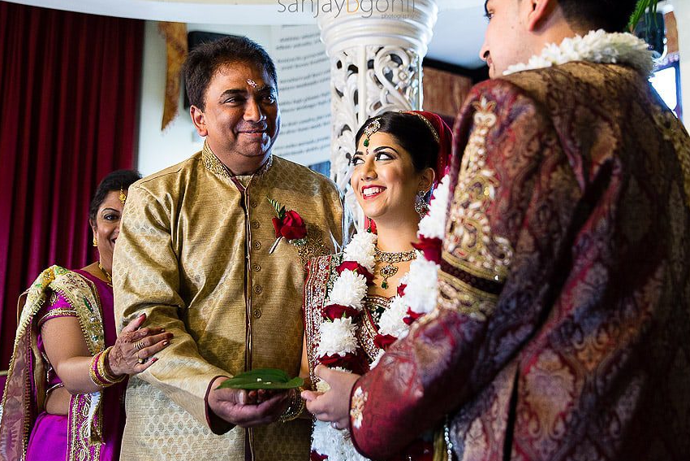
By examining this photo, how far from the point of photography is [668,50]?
6.17 metres

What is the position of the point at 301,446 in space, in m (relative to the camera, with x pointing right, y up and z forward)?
(-0.13, -0.64, 2.34)

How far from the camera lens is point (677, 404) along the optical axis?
136cm

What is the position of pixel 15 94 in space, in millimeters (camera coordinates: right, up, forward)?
(-2495, 1025, 5917)

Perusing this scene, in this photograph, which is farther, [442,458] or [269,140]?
[269,140]

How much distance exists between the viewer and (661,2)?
613 cm

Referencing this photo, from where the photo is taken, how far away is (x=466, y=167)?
1.35 m

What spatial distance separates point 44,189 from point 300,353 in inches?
166

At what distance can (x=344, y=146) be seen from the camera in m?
4.02

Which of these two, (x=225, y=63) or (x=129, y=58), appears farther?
(x=129, y=58)

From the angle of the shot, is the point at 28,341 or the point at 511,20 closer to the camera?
the point at 511,20

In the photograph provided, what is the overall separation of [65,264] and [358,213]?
3102 mm

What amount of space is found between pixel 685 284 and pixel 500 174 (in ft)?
1.32

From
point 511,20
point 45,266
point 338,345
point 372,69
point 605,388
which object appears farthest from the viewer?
point 45,266

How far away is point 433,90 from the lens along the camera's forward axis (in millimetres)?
7921

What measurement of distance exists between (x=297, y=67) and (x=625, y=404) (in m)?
5.75

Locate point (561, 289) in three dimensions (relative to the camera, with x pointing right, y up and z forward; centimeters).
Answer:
(36, -10, 130)

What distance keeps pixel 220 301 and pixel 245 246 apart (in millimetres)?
185

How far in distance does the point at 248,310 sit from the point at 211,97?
694mm

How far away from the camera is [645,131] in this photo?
1372 mm

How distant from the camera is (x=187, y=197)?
242 cm

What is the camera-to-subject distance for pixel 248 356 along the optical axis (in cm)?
230

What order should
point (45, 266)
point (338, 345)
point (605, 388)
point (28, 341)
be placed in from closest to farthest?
point (605, 388) < point (338, 345) < point (28, 341) < point (45, 266)
